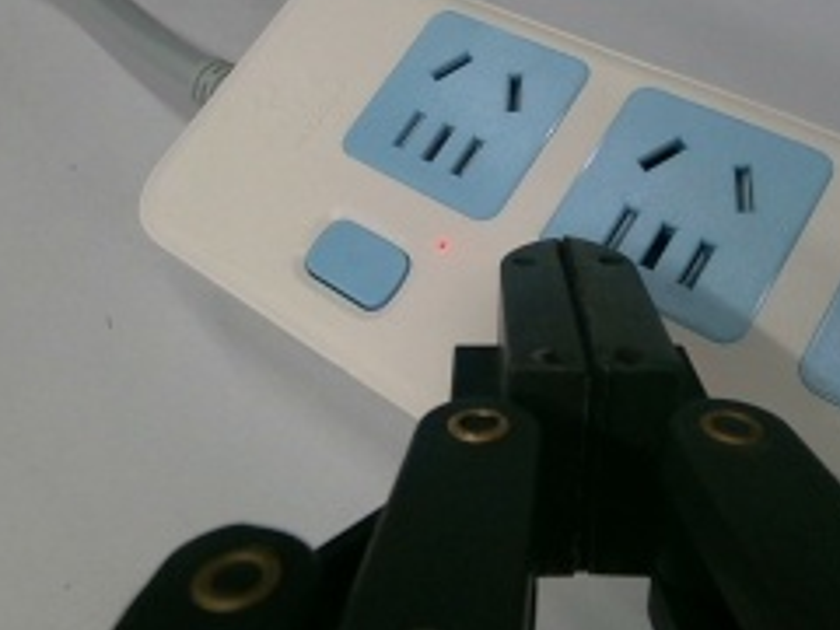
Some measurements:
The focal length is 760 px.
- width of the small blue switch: 1 cm
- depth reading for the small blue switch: 12 cm
